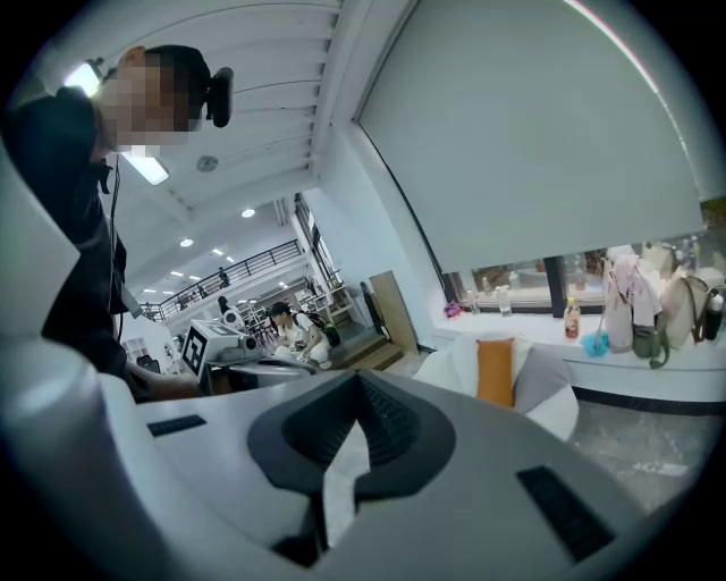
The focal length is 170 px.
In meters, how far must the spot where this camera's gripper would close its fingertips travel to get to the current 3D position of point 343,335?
2.94

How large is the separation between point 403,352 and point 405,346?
7.9cm

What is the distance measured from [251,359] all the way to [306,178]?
285.8 centimetres

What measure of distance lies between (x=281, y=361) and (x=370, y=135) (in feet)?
6.75

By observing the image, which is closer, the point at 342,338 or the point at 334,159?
the point at 334,159

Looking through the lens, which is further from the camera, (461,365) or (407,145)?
(407,145)

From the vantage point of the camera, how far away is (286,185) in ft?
7.30

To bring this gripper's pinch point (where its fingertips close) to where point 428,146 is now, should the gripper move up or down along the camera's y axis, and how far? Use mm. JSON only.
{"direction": "up", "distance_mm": 1078}

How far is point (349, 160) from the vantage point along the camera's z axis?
1514 mm

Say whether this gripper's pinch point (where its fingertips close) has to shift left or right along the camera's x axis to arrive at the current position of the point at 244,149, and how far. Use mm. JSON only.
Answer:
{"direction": "left", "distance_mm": 1333}

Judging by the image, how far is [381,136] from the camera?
1304mm

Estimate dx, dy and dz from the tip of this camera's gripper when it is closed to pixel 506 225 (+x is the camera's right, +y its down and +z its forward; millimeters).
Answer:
(872, -422, 695)

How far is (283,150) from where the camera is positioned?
1742mm

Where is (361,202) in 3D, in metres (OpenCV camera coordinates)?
(0.002, -0.902, 1.707)

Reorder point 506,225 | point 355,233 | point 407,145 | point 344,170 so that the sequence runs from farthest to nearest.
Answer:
point 355,233
point 344,170
point 407,145
point 506,225

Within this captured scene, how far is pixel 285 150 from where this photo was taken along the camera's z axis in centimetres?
176.3

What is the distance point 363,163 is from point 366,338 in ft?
7.29

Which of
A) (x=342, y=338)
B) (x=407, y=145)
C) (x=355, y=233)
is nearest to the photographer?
(x=407, y=145)

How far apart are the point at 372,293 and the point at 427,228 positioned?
4.309 feet

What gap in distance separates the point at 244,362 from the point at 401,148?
1720mm

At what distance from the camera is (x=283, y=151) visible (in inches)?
69.16

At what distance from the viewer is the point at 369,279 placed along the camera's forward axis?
7.842 ft

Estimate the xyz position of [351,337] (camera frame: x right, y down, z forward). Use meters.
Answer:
(-0.164, 0.826, 2.722)

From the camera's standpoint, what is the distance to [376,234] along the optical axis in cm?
174.6

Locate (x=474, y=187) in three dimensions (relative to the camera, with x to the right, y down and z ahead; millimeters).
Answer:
(719, -630, 873)

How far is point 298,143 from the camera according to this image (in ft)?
5.77

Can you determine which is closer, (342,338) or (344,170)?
(344,170)
